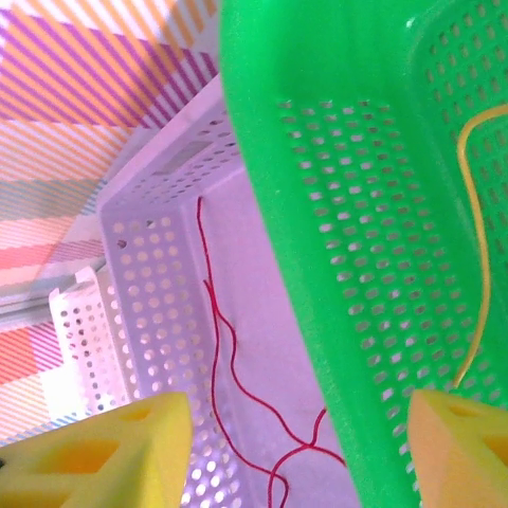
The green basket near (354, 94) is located 159 mm from the end effector's fingertips.
